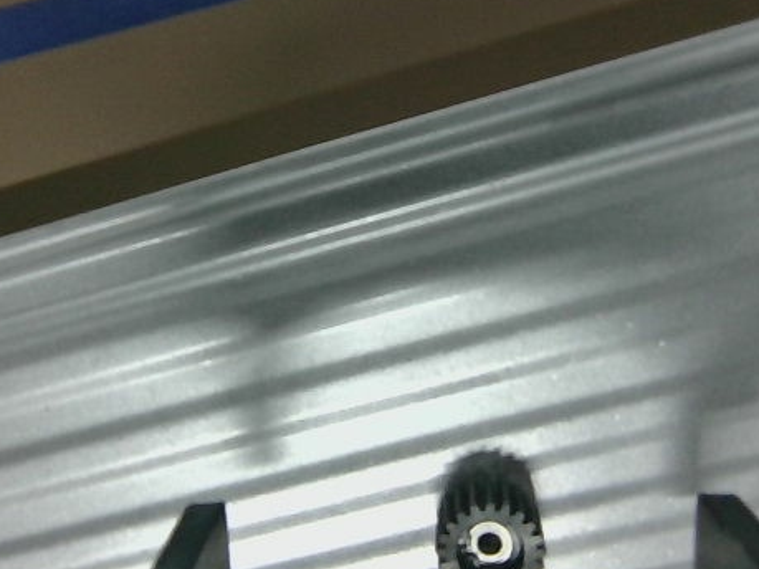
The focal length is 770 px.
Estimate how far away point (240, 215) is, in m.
0.154
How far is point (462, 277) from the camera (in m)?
0.156
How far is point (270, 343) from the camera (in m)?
0.160
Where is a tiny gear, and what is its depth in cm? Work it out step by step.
Location: (490, 538)
Edges: (437, 525), (539, 525)
Apparent size = 539 − 437 = 102 px
Actual size ≈ 2.1 cm
Distance = focal length × actual size ÷ apparent size = 770 × 2.1 ÷ 102 = 15.9 cm
